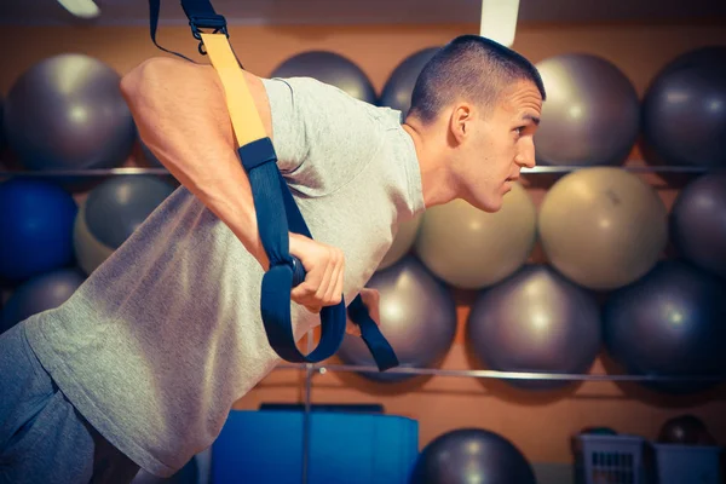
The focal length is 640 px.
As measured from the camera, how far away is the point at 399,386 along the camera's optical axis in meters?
3.03

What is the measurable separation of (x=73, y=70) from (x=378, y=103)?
133 centimetres

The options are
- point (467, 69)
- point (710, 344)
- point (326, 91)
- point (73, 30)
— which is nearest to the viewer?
point (326, 91)

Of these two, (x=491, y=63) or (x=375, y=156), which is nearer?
(x=375, y=156)

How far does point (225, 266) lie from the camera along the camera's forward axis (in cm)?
94

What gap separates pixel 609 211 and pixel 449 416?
1.21 metres

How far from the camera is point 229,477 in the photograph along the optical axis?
247 cm

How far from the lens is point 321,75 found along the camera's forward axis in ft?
8.94

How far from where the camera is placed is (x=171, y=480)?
2.35m

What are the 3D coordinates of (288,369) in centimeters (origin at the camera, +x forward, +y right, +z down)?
(305, -35, 61)

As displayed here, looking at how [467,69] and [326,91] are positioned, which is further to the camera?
[467,69]

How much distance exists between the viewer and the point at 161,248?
3.06 ft

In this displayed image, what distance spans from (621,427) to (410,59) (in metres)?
1.90

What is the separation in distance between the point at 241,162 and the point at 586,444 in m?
2.32

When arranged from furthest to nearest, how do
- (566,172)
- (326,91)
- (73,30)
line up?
(73,30)
(566,172)
(326,91)

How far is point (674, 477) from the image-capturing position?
2475mm

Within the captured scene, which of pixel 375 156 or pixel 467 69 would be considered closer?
pixel 375 156

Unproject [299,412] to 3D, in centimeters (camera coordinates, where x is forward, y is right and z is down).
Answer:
(253, -25, 67)

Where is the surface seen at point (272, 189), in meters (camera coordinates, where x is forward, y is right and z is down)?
(0.69, -0.10, -0.06)

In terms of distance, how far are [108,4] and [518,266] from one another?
235 cm

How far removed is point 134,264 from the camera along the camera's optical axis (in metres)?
0.94

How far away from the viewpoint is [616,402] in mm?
2939

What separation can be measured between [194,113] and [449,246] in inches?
75.0
